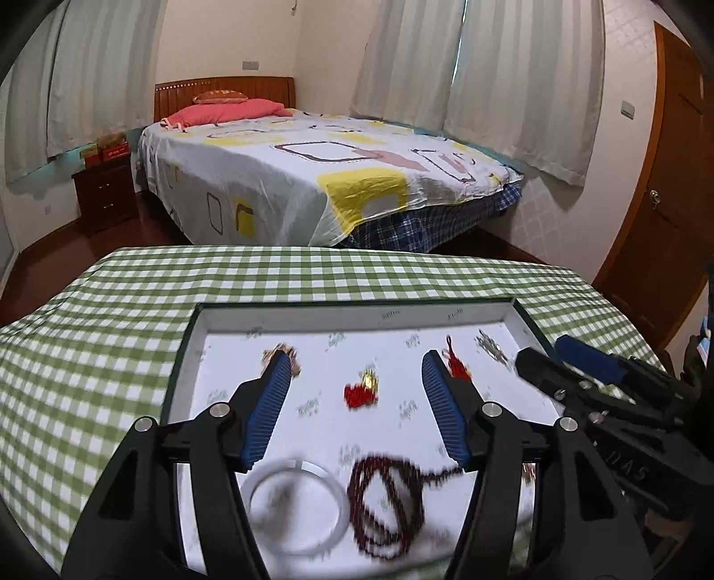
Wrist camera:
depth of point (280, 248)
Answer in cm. 39.2 cm
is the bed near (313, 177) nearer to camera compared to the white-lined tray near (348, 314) no
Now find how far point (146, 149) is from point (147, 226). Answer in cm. 50.5 cm
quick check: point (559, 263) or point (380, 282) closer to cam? point (380, 282)
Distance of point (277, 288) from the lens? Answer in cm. 32.0 cm
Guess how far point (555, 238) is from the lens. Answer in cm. 131.4 cm
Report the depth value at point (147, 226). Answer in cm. 132.3 cm
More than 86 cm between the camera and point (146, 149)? yes
